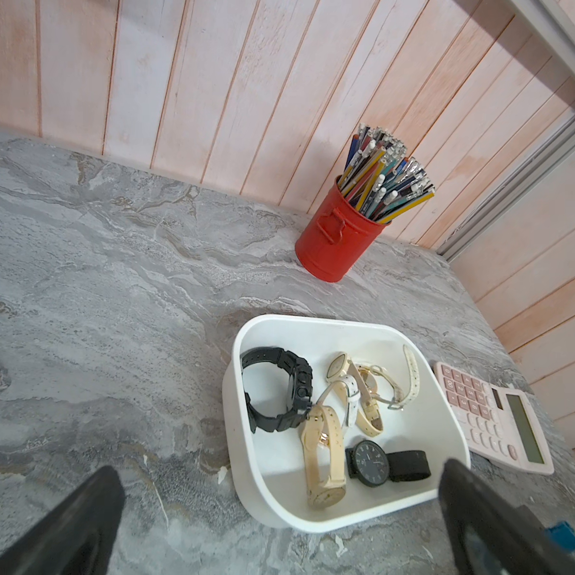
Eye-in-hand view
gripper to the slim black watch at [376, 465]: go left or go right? To center on the slim black watch at [376, 465], the arm must translate right.
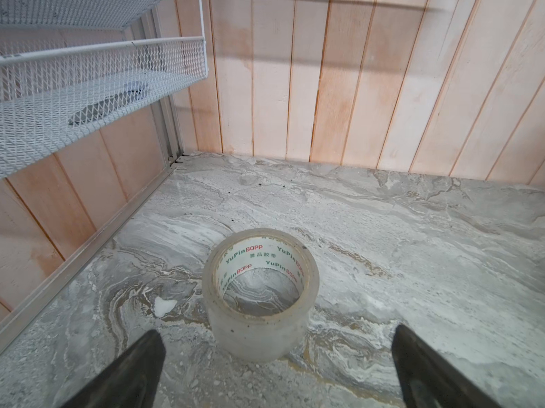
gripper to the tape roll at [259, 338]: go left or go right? To center on the tape roll at [259, 338], the arm must translate left.
